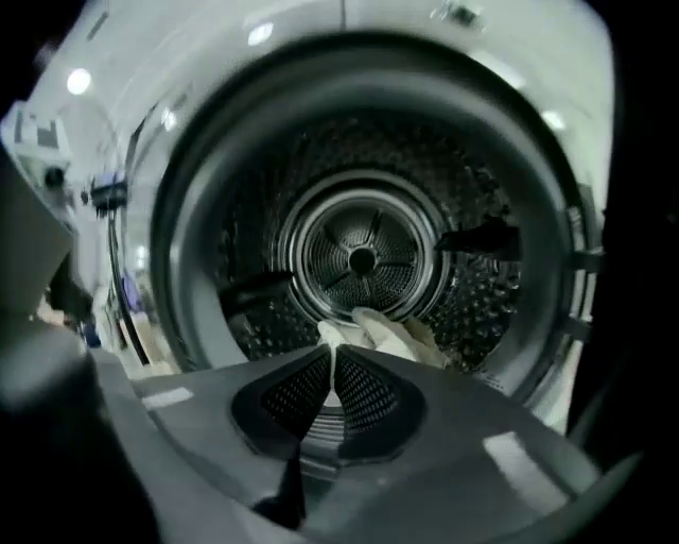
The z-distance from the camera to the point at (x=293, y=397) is 7.3 cm.
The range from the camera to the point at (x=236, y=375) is 5.9 cm.
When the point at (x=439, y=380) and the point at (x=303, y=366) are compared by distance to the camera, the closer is the point at (x=439, y=380).
